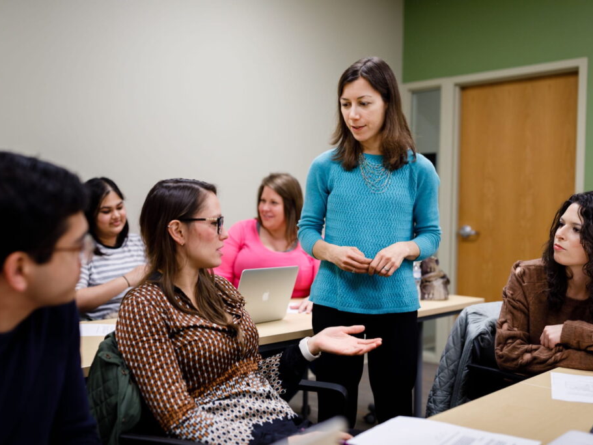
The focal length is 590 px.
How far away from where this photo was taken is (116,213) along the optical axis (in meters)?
2.91

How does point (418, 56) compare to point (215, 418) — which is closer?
point (215, 418)

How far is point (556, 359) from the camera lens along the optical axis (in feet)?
6.09

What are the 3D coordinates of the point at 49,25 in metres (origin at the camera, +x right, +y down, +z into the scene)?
(-1.21, -0.96, 2.91)

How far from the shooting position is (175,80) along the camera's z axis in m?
3.46

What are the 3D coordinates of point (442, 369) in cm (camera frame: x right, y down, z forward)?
(55, 56, 225)

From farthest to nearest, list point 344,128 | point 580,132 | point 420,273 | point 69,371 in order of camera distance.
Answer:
point 580,132 → point 420,273 → point 344,128 → point 69,371

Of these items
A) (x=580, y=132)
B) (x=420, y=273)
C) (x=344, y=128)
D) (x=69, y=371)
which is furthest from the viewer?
(x=580, y=132)

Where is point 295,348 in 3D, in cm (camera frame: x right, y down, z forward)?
(0, 37, 173)

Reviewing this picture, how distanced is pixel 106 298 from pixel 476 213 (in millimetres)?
3070

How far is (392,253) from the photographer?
1.84m

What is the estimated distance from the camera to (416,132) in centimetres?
495

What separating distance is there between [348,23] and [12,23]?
98.8 inches

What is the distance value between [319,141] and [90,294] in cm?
238

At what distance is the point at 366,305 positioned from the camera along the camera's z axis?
1896mm

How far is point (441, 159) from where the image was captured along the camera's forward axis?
15.4 ft

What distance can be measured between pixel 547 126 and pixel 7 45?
345 centimetres

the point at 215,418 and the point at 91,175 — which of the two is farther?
the point at 91,175

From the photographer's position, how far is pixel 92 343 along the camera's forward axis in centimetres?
195

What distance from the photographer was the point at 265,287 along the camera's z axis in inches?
87.7

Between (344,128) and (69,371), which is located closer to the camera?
(69,371)

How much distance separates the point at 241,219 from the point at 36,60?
5.05 feet

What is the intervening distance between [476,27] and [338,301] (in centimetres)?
330
